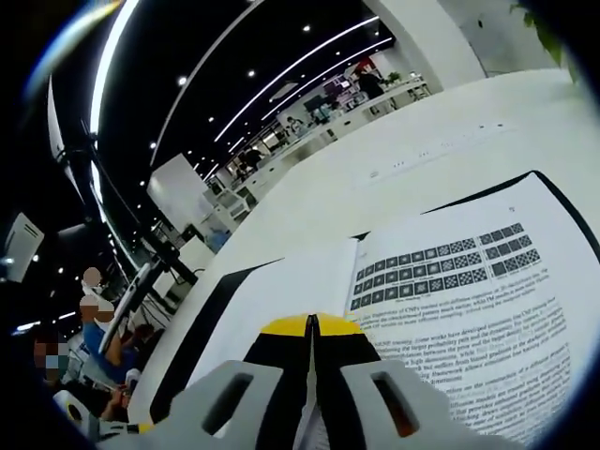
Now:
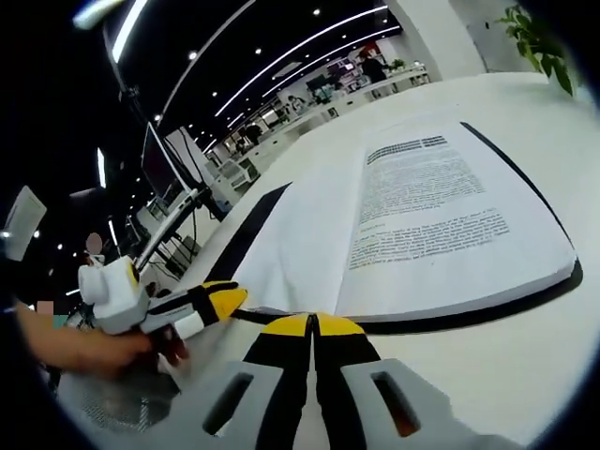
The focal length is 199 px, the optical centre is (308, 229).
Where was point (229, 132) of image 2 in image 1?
[231, 157]
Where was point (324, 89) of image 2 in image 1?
[322, 109]
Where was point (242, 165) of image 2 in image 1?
[240, 194]
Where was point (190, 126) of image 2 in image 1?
[189, 152]
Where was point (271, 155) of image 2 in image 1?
[267, 184]
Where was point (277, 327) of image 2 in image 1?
on the gripper
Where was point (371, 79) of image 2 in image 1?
[369, 95]
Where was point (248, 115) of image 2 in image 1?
[249, 139]
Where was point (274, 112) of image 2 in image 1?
[274, 135]
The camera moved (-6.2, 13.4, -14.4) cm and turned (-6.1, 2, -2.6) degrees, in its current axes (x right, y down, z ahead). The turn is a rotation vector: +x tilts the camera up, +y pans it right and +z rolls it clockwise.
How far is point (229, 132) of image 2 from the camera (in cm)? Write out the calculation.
Same point in image 1: (231, 157)
Lens distortion: too large to triangulate
Estimated depth: about 502.3 cm
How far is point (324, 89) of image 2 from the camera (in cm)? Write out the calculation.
Same point in image 1: (322, 109)
Lens distortion: too large to triangulate
Estimated depth: about 455.7 cm
